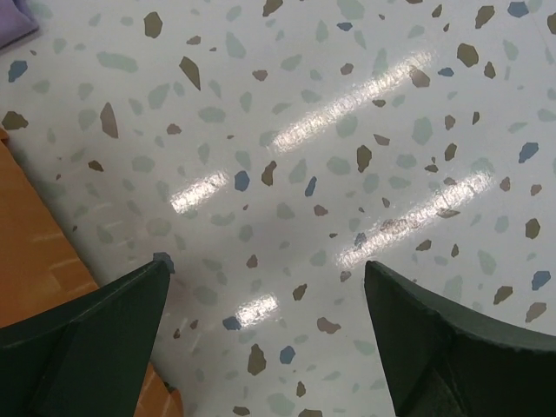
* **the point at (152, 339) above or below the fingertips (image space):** below
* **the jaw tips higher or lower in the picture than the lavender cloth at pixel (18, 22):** lower
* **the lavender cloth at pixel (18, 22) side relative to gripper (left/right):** left
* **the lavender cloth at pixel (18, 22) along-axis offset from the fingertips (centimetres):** 18.3
